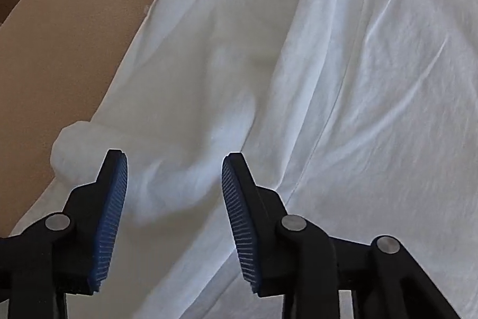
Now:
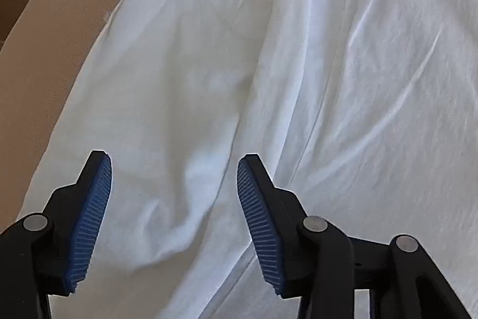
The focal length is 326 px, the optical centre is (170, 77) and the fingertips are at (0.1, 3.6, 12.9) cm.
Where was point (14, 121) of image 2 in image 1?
[14, 88]
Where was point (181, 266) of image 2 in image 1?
[187, 233]
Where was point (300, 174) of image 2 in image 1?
[319, 152]
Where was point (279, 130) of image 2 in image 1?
[301, 108]
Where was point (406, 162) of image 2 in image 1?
[415, 149]
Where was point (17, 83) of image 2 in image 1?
[22, 52]
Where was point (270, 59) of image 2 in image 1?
[298, 38]
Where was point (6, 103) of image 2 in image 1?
[7, 70]
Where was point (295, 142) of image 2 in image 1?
[315, 122]
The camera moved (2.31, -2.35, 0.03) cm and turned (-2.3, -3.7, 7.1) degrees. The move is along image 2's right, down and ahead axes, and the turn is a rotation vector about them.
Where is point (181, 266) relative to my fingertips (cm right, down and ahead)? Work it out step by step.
In image 1: (187, 233)
Lens distortion: significant, but it mostly cancels in the depth
Without the rotation = (187, 233) rotated by (2.3, 3.7, -7.1) degrees = (226, 214)
Disparity in y = 214 - 266 = -52 px
Pixels from centre = 214 - 77 = 137 px
Depth = (focal length * move down - pixels from centre * move ahead) / disparity = (326 * (-2.35) - 137 * 0.03) / (-52) = (-766.1 - 4.11) / (-52) = -770.21 / (-52) = 14.8 cm
Right of the camera ~ 0.6 cm
Down from the camera ~ 9.7 cm
From the fingertips = (right, down, depth) - fingertips = (0.6, 9.7, 14.8) - (0.1, 3.6, 12.9) = (0.5, 6.1, 1.9) cm
Between the fingers? no
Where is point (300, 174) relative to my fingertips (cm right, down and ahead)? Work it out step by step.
In image 1: (319, 152)
Lens distortion: significant, but it mostly cancels in the depth
Without the rotation = (319, 152) rotated by (2.3, 3.7, -7.1) degrees = (352, 120)
Disparity in y = 120 - 174 = -54 px
Pixels from centre = 120 - 77 = 43 px
Depth = (focal length * move down - pixels from centre * move ahead) / disparity = (326 * (-2.35) - 43 * 0.03) / (-54) = (-766.1 - 1.29) / (-54) = -767.39 / (-54) = 14.2 cm
Right of the camera ~ 6.3 cm
Down from the camera ~ 4.6 cm
From the fingertips = (right, down, depth) - fingertips = (6.3, 4.6, 14.2) - (0.1, 3.6, 12.9) = (6.2, 1.0, 1.3) cm
Between the fingers? no
